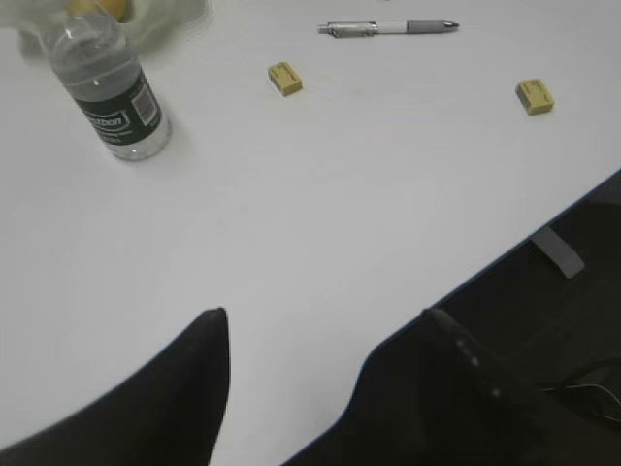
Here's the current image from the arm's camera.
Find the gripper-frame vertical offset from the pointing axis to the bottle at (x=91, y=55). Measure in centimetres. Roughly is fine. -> up 6
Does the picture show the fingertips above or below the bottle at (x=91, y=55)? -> Below
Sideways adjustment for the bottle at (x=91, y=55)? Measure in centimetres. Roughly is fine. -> left 16
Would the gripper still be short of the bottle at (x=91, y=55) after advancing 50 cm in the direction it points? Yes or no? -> No
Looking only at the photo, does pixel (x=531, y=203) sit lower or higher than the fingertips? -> Higher
